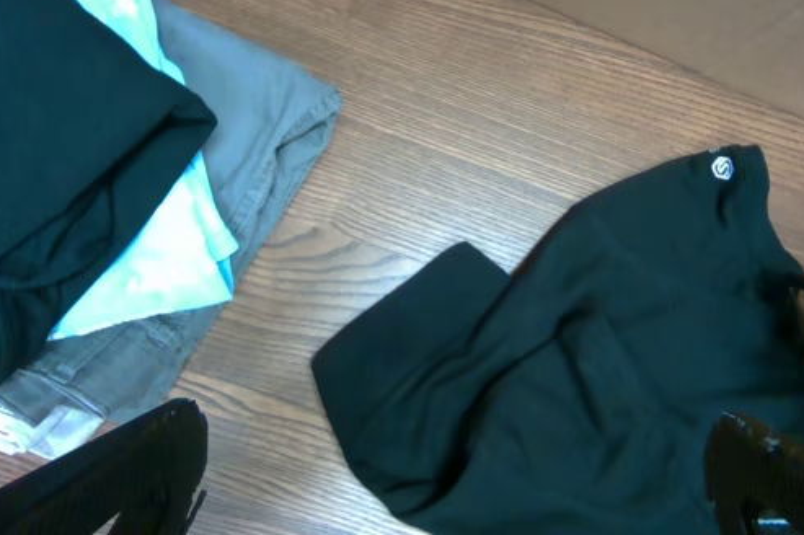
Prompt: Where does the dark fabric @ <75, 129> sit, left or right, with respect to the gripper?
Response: left

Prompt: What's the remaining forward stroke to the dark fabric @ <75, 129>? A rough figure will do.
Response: about 18 cm

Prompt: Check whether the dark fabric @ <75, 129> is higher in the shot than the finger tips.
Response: yes

